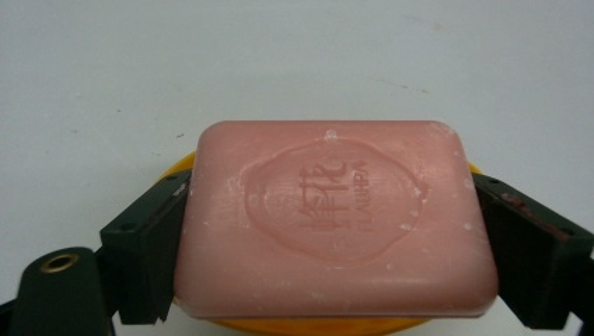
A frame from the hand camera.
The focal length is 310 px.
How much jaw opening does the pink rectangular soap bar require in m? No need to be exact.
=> about 0.05 meters
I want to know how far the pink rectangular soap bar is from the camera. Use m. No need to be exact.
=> about 0.07 meters
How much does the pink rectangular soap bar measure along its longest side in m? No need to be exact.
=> about 0.07 meters
